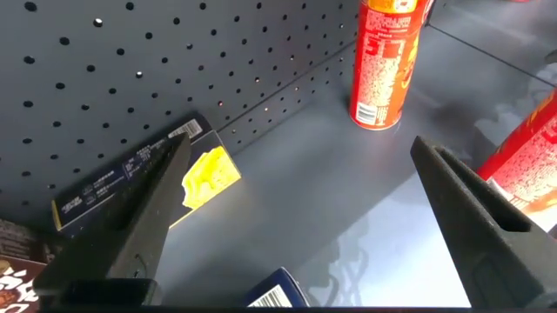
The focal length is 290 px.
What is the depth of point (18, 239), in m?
0.240
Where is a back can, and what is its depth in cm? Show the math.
Location: (383, 70)
Endpoints: (355, 60), (413, 66)
Size in pixels = √((413 − 355)² + (66 − 60)²) = 58 px
Actual size ≈ 5.7 cm
Depth = focal length × actual size / size in pixels = 290 × 5.7 / 58 = 28.5 cm
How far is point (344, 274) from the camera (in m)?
0.286
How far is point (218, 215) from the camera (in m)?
0.339
